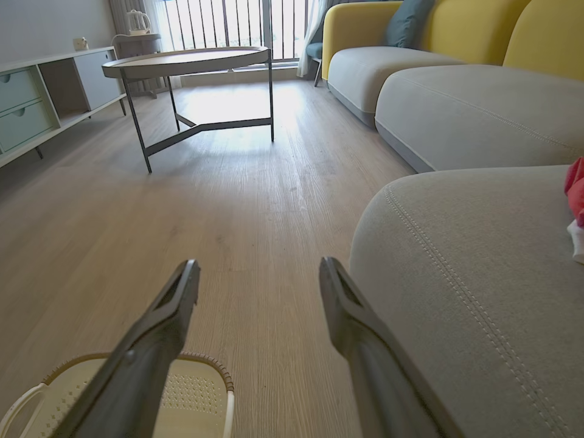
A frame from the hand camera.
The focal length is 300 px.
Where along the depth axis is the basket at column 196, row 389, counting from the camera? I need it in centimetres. 40.7 centimetres
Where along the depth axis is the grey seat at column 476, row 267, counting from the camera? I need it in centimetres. 31.6 centimetres
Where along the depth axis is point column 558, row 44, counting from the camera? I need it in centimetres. 117.9 centimetres
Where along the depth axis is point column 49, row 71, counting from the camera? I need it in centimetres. 161.3 centimetres
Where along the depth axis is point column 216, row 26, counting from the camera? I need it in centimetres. 305.3 centimetres
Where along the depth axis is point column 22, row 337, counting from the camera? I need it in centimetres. 62.7 centimetres
